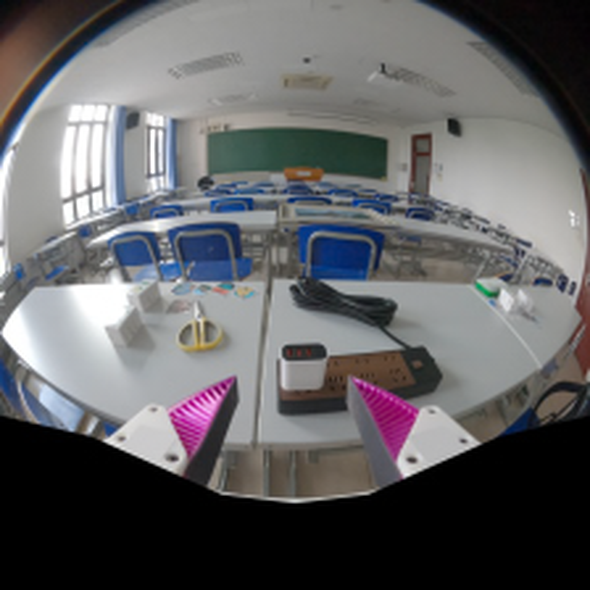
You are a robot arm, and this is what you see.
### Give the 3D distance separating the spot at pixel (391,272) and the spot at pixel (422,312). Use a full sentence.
Taking depth into account, the spot at pixel (391,272) and the spot at pixel (422,312) are 7.0 feet apart.

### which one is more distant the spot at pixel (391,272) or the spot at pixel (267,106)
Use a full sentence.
Of the spot at pixel (391,272) and the spot at pixel (267,106), the one sitting further away is the spot at pixel (267,106).

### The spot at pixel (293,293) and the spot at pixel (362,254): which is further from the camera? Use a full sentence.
Of the spot at pixel (293,293) and the spot at pixel (362,254), the more distant from the viewpoint is the spot at pixel (362,254).

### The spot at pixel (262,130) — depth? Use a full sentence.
The estimated depth of the spot at pixel (262,130) from the camera is 18.0 feet.

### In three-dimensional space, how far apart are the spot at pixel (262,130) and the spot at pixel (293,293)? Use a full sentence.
The straight-line distance between the spot at pixel (262,130) and the spot at pixel (293,293) is 23.1 feet.

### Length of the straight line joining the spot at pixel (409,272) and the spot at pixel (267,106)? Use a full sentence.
The distance separating the spot at pixel (409,272) and the spot at pixel (267,106) is roughly 18.8 feet.

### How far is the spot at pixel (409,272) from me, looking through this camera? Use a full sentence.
The z-distance from the camera to the spot at pixel (409,272) is 8.1 feet.

